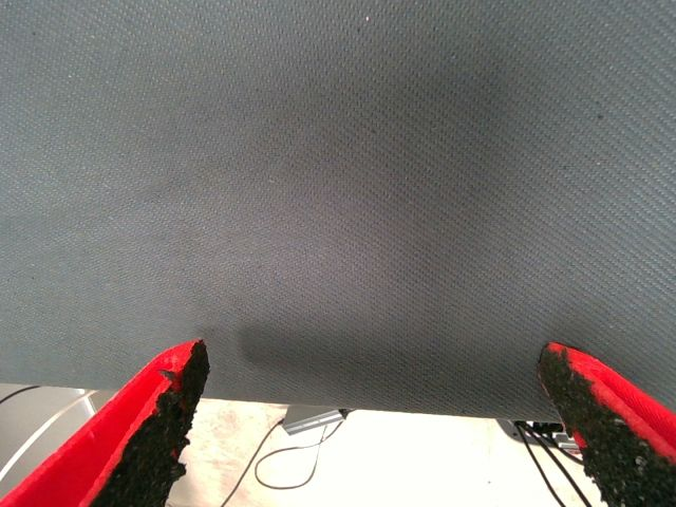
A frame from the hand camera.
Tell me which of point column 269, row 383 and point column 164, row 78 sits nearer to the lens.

point column 164, row 78

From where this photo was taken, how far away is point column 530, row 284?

10.3 cm

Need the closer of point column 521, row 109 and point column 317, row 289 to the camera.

point column 521, row 109

